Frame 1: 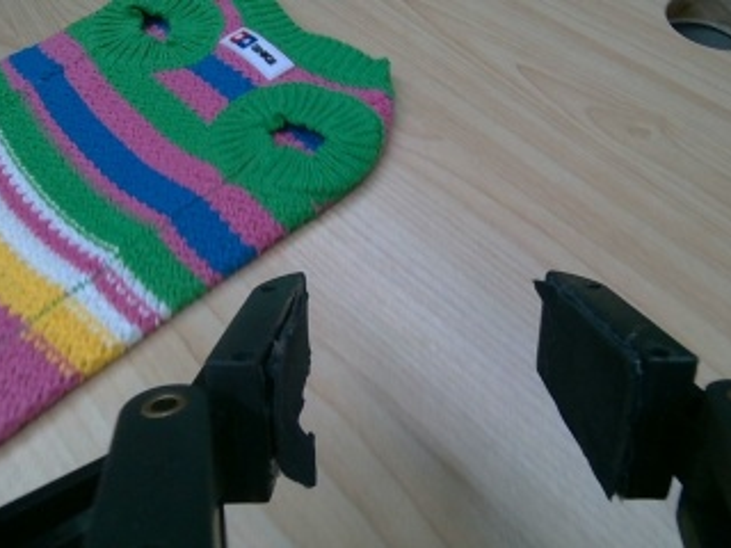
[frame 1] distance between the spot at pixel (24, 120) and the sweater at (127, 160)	5 cm.
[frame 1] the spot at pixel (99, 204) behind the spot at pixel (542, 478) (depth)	5 cm.
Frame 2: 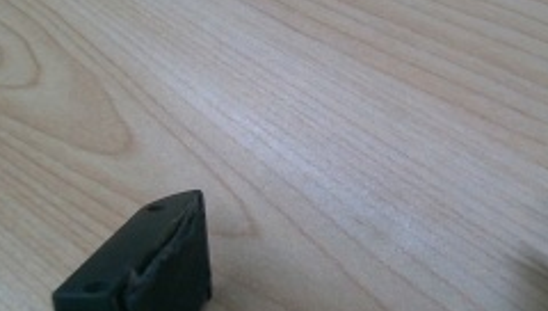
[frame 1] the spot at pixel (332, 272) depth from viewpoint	17 cm.
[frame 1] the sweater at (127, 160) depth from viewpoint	19 cm.
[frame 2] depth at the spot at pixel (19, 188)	13 cm.
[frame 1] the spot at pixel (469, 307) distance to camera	16 cm.
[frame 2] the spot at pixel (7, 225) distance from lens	12 cm.
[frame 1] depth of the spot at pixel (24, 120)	21 cm.
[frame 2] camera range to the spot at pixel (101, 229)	12 cm.
